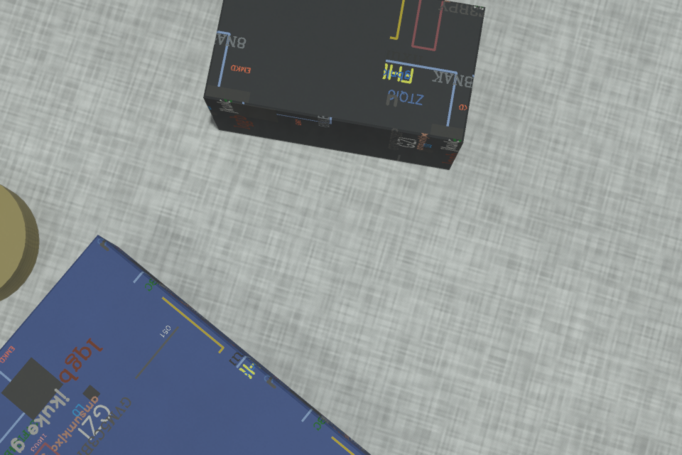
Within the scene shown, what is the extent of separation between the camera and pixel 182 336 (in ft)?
1.263

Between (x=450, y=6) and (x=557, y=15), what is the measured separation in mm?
76

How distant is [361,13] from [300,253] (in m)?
0.105

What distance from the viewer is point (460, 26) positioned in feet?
1.278

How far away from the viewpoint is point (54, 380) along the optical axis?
382mm

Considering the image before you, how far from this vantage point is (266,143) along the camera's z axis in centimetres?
43.6

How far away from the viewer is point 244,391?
15.03 inches

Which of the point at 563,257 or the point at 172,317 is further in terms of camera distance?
the point at 563,257

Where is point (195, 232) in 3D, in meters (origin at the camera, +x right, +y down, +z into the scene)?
(-0.062, 0.002, 0.430)

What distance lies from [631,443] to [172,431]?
188mm

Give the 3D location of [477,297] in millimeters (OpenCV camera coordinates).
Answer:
(58, 30, 426)

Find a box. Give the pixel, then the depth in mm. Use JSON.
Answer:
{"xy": [348, 75], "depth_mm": 387}

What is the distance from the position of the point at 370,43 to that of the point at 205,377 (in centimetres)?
14.3

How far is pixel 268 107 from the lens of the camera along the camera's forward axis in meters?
0.385

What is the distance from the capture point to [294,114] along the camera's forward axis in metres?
0.387

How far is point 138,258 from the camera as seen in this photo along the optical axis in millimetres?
428

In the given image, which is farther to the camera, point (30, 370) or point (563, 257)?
point (563, 257)

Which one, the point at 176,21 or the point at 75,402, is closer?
the point at 75,402
